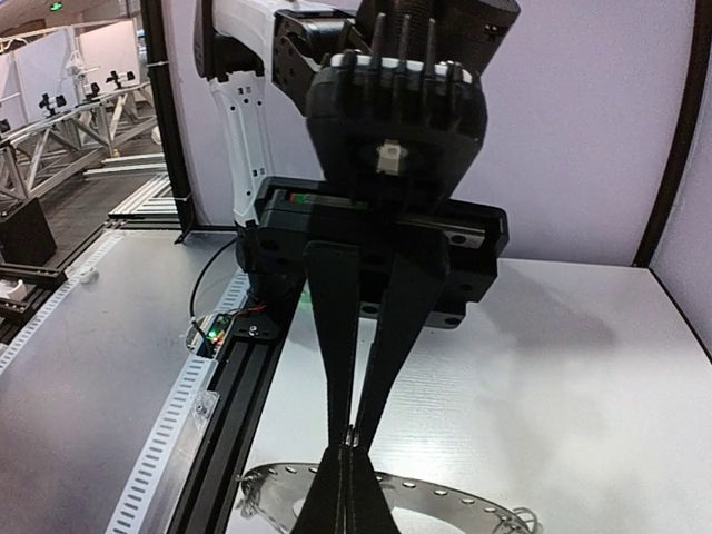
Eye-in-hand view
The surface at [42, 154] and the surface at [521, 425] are 4644 mm apart.
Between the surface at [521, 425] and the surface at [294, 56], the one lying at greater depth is the surface at [521, 425].
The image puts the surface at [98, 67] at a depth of 3330 mm.
